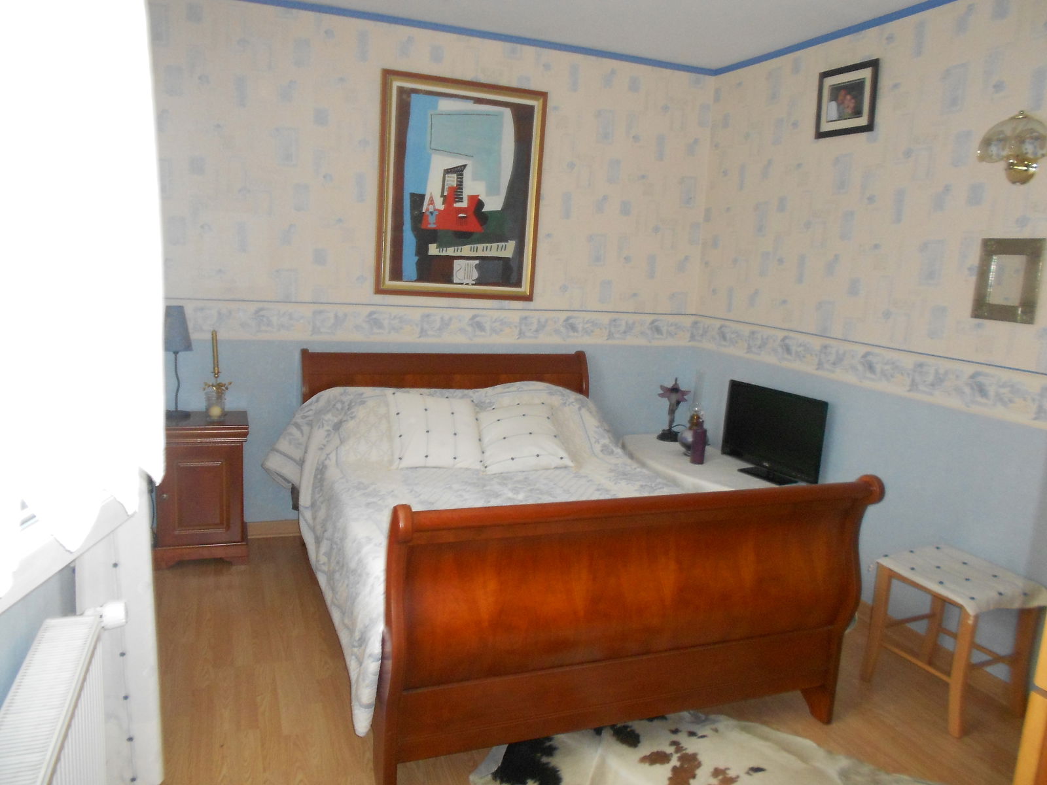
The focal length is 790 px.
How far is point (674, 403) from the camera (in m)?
4.354
